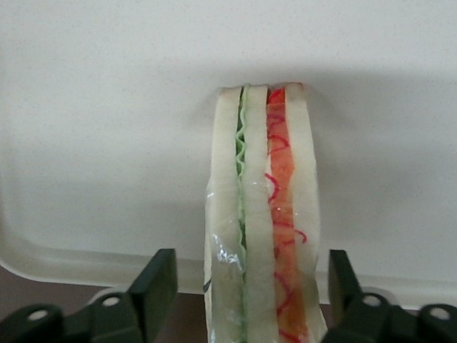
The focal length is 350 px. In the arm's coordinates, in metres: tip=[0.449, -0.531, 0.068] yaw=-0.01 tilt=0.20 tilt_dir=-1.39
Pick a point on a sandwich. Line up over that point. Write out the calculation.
Sandwich: pixel (265, 198)
Going straight down, the gripper lands at: (254, 262)
Offset right in the image ≈ 0.006 m
Offset up in the image ≈ 0.027 m
Image right, in the arm's axes = (cos(yaw), sin(yaw)) = (cos(-0.01), sin(-0.01)) = (1.000, -0.010)
Image up, in the arm's axes = (-sin(yaw), cos(yaw)) = (0.010, 1.000)
Move = offset right × image right + offset up × image up = 0.006 × (1.000, -0.010) + 0.027 × (0.010, 1.000) = (0.006, 0.027) m
New position = tip + move = (0.449, -0.531) + (0.006, 0.027) = (0.455, -0.504) m
Length of the move = √(0.006² + 0.027²) = 0.028 m
Already lined up (within 0.02 m)? 0.028 ≥ 0.02, so no
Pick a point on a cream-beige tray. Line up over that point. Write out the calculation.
Cream-beige tray: pixel (397, 35)
Going straight down, the gripper lands at: (254, 262)
Offset right in the image ≈ 0.080 m
Offset up in the image ≈ 0.097 m
Image right, in the arm's axes = (cos(yaw), sin(yaw)) = (cos(-0.01), sin(-0.01)) = (1.000, -0.010)
Image up, in the arm's axes = (-sin(yaw), cos(yaw)) = (0.010, 1.000)
Move = offset right × image right + offset up × image up = 0.080 × (1.000, -0.010) + 0.097 × (0.010, 1.000) = (0.081, 0.096) m
New position = tip + move = (0.449, -0.531) + (0.081, 0.096) = (0.530, -0.435) m
Length of the move = √(0.081² + 0.096²) = 0.126 m
Already lined up (within 0.02 m)? 0.126 ≥ 0.02, so no
